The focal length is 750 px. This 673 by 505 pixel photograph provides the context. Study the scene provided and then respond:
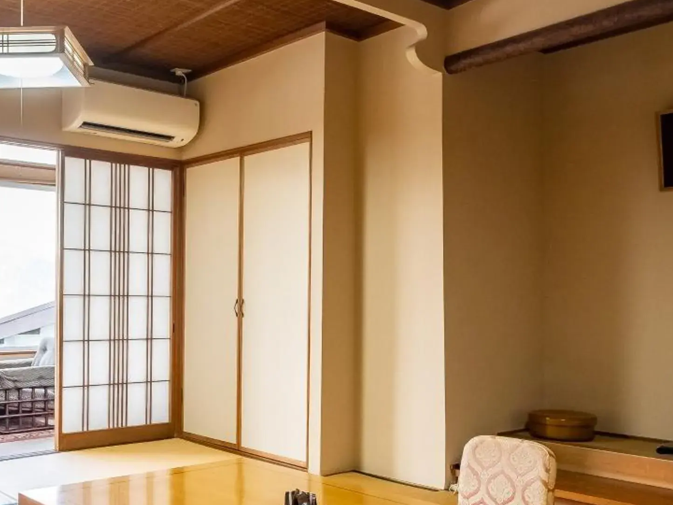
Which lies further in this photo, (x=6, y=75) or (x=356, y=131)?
(x=356, y=131)

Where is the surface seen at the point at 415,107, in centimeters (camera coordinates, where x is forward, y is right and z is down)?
(468, 44, -84)

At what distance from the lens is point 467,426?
178 inches

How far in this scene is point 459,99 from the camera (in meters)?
4.67

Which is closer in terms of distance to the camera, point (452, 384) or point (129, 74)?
point (452, 384)

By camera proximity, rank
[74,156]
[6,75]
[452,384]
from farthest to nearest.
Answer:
1. [74,156]
2. [452,384]
3. [6,75]

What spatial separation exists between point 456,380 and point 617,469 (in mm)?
917

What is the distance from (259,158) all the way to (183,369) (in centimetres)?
180

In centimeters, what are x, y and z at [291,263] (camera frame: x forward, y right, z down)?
(495, -31, 8)

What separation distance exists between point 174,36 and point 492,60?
2.03 metres

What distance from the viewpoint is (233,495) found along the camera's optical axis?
94.1 inches

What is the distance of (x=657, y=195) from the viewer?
4.86 metres

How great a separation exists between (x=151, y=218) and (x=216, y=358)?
4.12 feet

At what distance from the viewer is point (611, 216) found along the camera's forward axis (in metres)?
5.03

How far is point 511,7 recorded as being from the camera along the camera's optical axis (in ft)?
14.0

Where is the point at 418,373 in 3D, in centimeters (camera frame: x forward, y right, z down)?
(455, 46, 72)

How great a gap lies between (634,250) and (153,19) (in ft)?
10.6

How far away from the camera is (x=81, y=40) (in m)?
5.03

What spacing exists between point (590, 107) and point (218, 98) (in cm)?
250

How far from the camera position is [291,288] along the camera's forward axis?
4.93 metres

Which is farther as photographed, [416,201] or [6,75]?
[416,201]

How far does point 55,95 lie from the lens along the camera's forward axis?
204 inches

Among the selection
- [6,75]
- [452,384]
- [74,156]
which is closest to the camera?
[6,75]
